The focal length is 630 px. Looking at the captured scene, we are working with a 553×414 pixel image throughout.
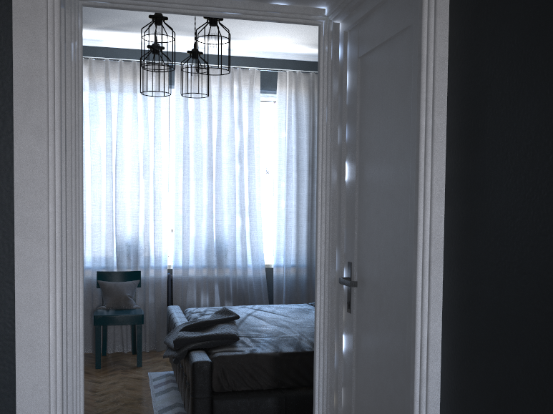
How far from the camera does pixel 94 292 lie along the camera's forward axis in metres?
5.94

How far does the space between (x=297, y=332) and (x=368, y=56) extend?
2091mm

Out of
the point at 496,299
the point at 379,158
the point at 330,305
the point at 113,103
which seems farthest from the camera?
the point at 113,103

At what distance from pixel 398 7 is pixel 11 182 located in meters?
1.38

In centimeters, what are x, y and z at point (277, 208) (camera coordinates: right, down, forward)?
(1, 2, 640)

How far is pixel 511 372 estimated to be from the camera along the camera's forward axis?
4.80ft

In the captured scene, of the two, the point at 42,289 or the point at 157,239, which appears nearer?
the point at 42,289

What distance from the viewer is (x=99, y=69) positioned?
237 inches

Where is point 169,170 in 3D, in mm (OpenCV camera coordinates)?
(-1096, -373, 6550)

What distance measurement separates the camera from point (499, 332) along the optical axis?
152 cm

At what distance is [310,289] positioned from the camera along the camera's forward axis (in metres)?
6.46

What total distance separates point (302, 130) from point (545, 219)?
16.9ft

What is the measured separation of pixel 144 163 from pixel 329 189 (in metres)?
3.67

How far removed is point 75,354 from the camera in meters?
2.46

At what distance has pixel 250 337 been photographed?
3.89 m

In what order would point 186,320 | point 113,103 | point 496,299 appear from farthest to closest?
point 113,103, point 186,320, point 496,299

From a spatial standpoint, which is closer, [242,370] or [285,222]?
[242,370]

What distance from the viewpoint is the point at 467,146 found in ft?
5.52

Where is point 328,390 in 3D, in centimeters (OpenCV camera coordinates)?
(22, 79, 269)

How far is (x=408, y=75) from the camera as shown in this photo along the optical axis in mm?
2114

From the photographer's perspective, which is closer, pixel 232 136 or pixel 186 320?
pixel 186 320

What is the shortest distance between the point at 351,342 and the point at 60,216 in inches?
54.9

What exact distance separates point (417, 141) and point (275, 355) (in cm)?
212
